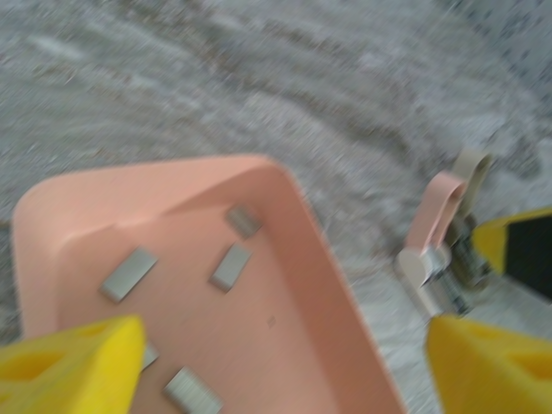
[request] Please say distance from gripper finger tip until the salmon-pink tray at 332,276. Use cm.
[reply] 8.6 centimetres
